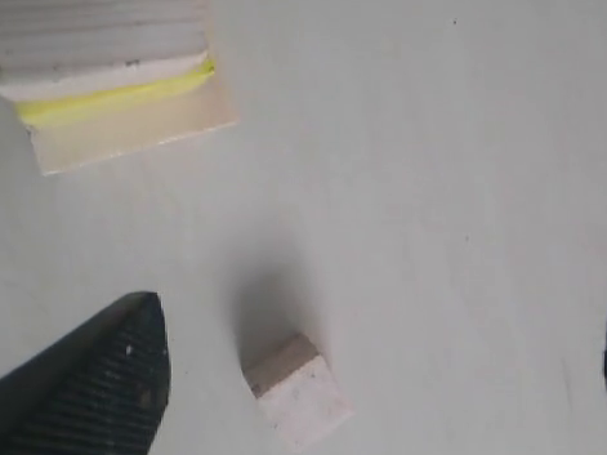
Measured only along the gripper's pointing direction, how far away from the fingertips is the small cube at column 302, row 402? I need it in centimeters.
About 16.5 cm.

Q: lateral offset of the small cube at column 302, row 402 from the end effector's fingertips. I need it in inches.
Left by 1.6 in.

